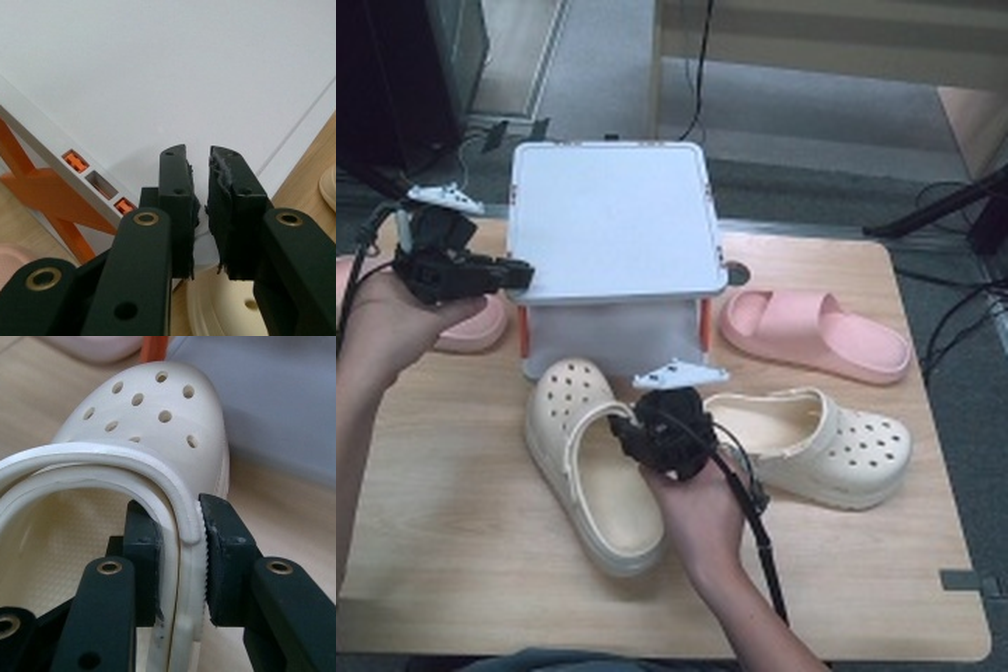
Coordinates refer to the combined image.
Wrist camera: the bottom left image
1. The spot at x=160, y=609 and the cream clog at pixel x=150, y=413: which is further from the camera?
cream clog at pixel x=150, y=413
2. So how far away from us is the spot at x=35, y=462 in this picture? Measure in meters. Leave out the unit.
0.082
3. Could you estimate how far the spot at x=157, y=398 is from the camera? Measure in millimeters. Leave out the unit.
147
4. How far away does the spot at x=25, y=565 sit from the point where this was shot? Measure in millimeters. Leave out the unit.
132
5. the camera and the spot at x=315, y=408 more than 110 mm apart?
yes
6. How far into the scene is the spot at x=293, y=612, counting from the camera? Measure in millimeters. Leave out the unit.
58
